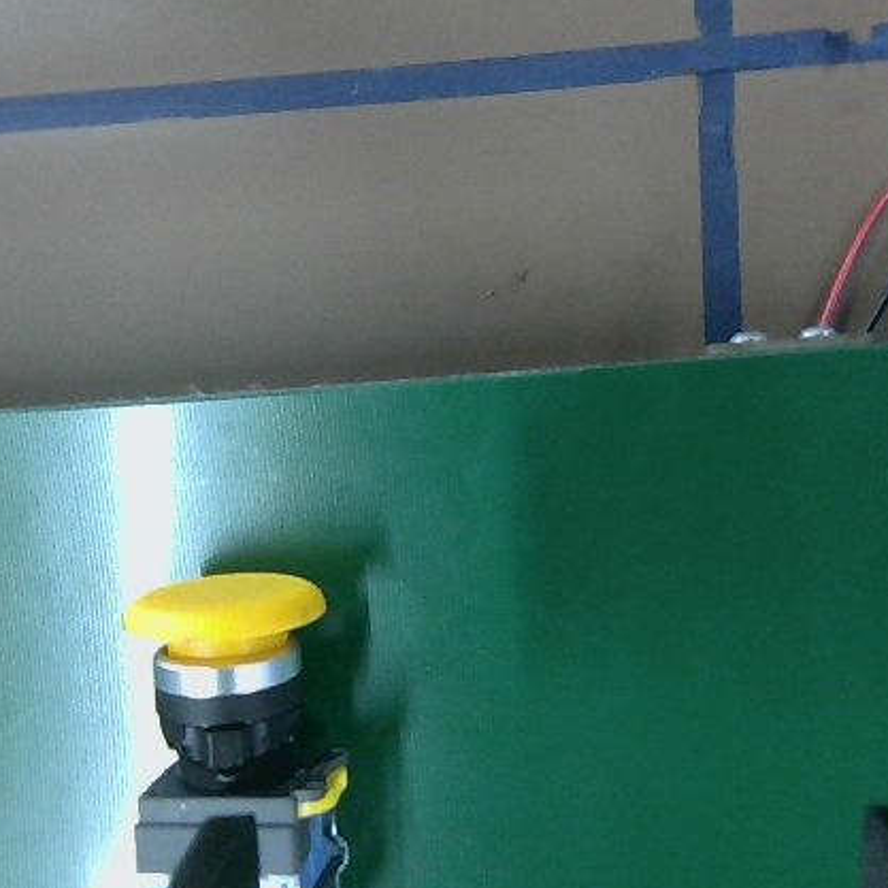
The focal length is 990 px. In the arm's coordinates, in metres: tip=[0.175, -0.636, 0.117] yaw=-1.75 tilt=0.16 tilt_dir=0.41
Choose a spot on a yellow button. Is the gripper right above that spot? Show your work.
Yellow button: at (233, 616)
Going straight down, the gripper lands at: (559, 749)
Offset right in the image ≈ -0.064 m
Offset up in the image ≈ 0.032 m
Image right, in the arm's axes = (cos(yaw), sin(yaw)) = (cos(-1.75), sin(-1.75)) = (-0.178, -0.984)
Image up, in the arm's axes = (-sin(yaw), cos(yaw)) = (0.984, -0.178)
Move = offset right * image right + offset up * image up = -0.064 * (-0.178, -0.984) + 0.032 * (0.984, -0.178) = (0.043, 0.057) m
Goal = tip + move = (0.175, -0.636) + (0.043, 0.057) = (0.218, -0.579) m
Length of the move = sqrt(0.043^2 + 0.057^2) = 0.071 m
Lined up (within 0.02 m)? 0.071 >= 0.02, so no
